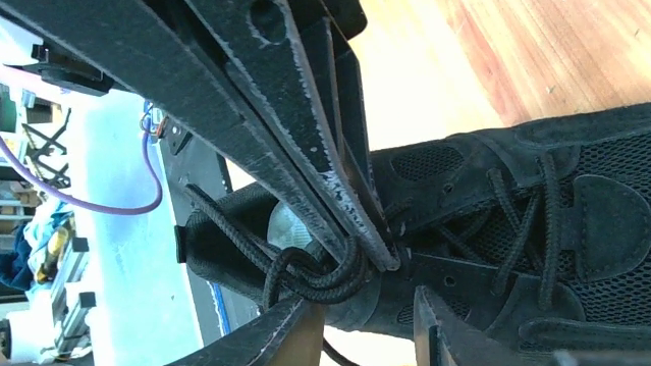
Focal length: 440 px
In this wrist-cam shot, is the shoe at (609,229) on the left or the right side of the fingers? right
